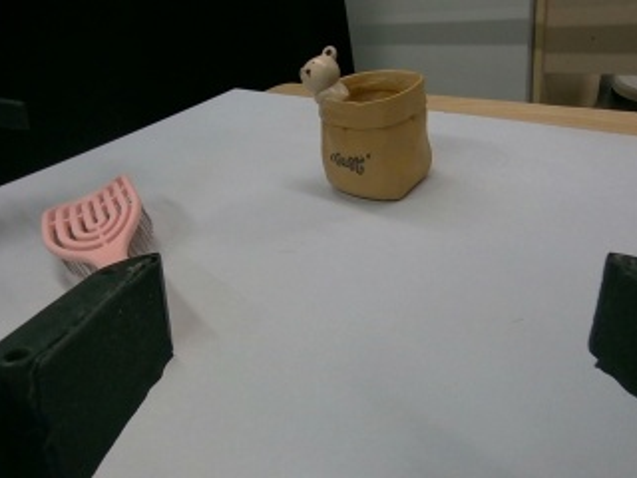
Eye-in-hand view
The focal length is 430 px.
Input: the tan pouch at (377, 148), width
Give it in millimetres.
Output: 77
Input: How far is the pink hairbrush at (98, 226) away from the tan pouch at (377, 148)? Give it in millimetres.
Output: 209
